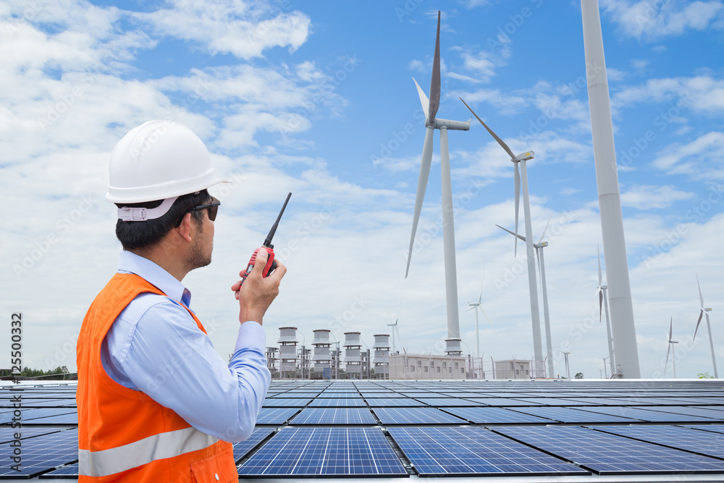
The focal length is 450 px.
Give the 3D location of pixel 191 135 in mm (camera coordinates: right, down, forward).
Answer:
(-1056, -659, 2809)

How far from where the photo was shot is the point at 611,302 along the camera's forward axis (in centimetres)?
2300

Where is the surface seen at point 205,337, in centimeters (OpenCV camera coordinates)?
(-75, 46, 219)

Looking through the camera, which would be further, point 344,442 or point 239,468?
point 344,442

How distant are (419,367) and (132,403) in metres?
29.9

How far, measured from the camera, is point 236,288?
2783 millimetres

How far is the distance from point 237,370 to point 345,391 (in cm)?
1057

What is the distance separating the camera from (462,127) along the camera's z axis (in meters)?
46.6

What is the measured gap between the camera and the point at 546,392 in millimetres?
12547

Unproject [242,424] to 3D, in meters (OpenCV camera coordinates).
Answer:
(-0.56, 0.85, 2.12)

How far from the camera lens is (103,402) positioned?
2109 mm

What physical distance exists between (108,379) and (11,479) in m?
2.53

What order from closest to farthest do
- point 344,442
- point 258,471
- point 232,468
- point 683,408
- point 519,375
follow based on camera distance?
point 232,468 → point 258,471 → point 344,442 → point 683,408 → point 519,375

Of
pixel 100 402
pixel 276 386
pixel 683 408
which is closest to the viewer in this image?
pixel 100 402

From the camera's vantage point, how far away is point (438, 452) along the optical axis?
168 inches

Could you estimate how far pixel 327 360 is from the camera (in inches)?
1264

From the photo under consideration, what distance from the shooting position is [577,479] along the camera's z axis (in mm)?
3578

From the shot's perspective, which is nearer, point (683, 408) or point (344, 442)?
point (344, 442)

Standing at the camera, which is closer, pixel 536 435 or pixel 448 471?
pixel 448 471

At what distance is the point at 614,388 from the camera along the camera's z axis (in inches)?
578

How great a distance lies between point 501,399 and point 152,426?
8.89 metres

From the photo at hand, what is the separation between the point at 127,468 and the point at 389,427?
13.2 ft

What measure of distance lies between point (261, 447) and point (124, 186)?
2.99 metres
